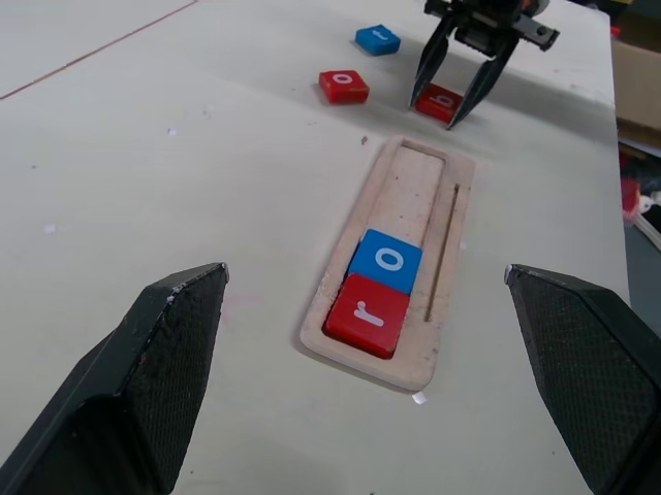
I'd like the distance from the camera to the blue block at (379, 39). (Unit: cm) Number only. 34.8
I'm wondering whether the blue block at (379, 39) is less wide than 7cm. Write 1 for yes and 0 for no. 1
